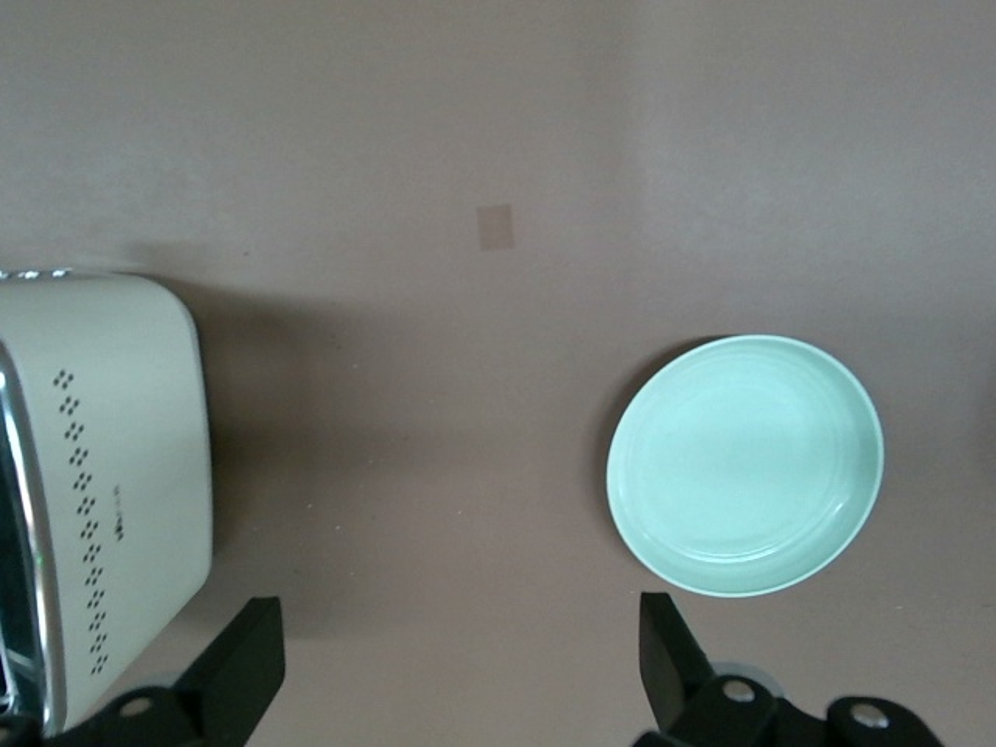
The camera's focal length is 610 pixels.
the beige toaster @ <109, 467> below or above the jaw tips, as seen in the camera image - Above
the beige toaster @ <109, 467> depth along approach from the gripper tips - 15.7 cm
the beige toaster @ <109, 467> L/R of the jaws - Left
